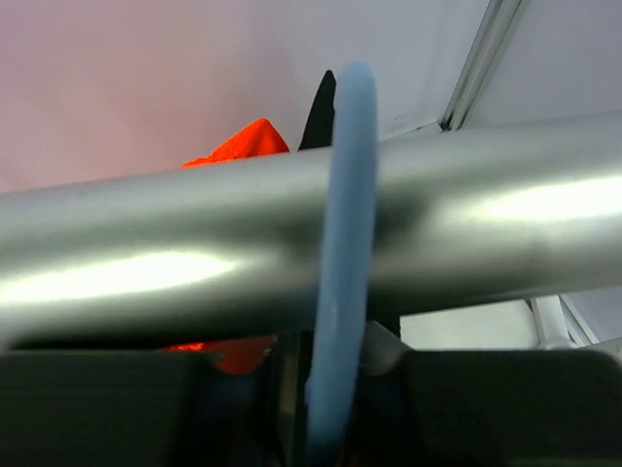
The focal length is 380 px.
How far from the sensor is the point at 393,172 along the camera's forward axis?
7.5cm

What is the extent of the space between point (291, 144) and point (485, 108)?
298 mm

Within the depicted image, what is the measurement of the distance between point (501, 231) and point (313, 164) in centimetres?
3.9

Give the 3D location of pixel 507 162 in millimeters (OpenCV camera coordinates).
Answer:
(38, -15, 75)

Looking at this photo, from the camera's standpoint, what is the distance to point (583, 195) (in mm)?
71

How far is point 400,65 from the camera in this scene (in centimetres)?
49.9

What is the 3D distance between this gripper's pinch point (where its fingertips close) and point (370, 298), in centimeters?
7.5

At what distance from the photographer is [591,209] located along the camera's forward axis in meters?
0.07

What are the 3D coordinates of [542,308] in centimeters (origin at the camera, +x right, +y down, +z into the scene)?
(29.9, 9.3, 49.5)

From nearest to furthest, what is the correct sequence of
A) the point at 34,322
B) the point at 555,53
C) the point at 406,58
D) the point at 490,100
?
1. the point at 34,322
2. the point at 555,53
3. the point at 406,58
4. the point at 490,100

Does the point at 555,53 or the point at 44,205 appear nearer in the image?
the point at 44,205

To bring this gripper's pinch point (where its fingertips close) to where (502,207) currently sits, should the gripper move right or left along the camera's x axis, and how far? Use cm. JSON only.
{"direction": "right", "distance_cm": 3.7}

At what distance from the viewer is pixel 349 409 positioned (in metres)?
0.07

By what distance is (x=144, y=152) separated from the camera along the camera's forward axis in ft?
1.48

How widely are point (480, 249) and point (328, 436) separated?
4.5 cm

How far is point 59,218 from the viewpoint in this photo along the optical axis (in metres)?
0.07

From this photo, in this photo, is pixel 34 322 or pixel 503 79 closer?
pixel 34 322

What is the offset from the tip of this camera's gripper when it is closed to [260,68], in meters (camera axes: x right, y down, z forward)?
(-0.057, -0.204, 0.266)

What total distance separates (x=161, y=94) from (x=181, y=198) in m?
0.37

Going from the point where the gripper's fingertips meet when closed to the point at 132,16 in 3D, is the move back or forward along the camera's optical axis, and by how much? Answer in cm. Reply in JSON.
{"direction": "forward", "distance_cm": 16.6}

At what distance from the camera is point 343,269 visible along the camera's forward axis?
2.63 inches

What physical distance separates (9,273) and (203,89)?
0.38 m

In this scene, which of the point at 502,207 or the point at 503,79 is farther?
the point at 503,79

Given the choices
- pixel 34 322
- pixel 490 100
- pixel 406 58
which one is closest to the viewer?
pixel 34 322

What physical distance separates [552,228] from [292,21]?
1.258ft

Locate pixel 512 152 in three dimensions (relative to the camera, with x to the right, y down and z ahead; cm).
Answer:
(4.0, -1.7, 7.7)

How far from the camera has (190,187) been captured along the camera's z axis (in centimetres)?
7.8
